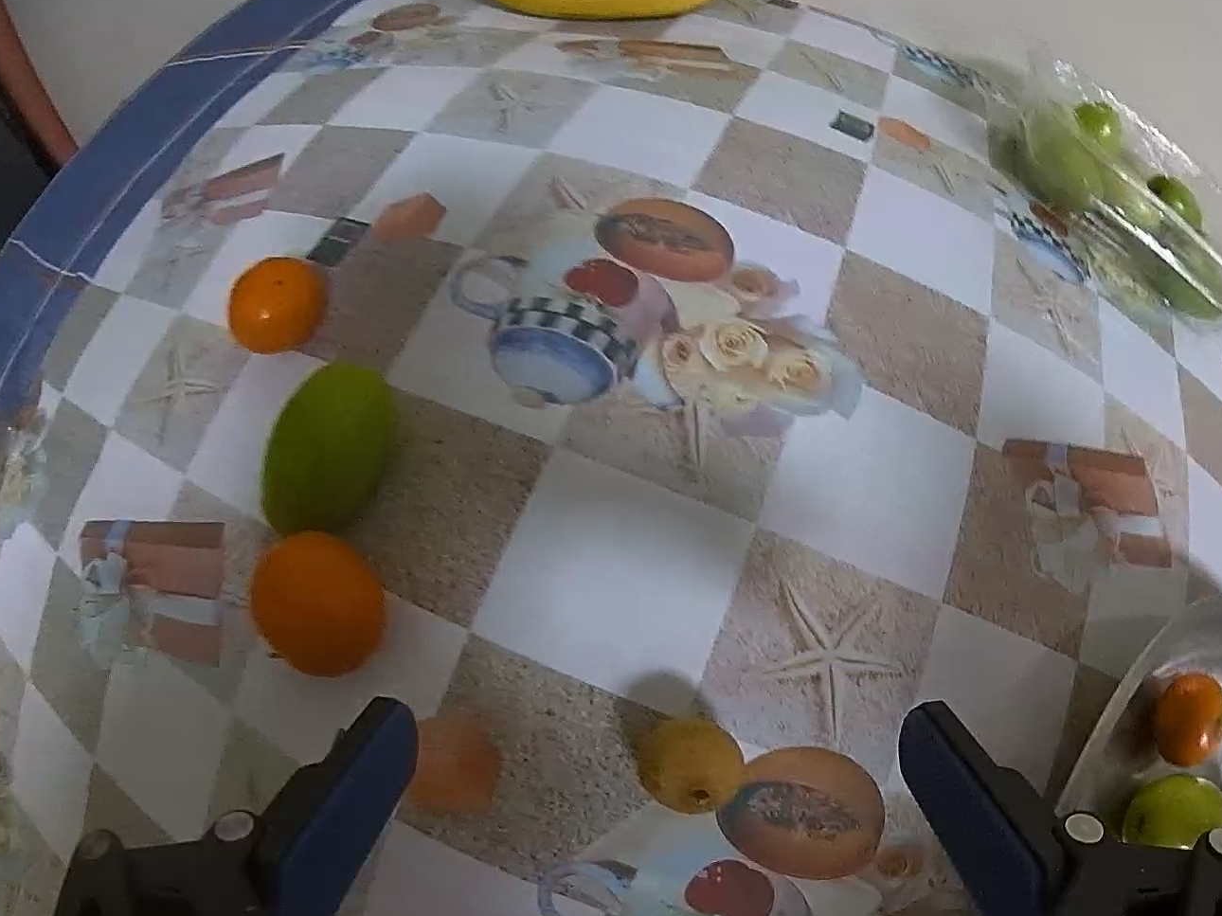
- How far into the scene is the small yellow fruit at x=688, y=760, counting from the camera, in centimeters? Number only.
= 13.5
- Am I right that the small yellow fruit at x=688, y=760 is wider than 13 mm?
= yes
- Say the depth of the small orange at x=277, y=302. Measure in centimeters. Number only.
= 15.9
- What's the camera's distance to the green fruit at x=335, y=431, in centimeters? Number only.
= 14.4
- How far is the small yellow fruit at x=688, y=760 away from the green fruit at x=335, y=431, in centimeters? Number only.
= 12.9
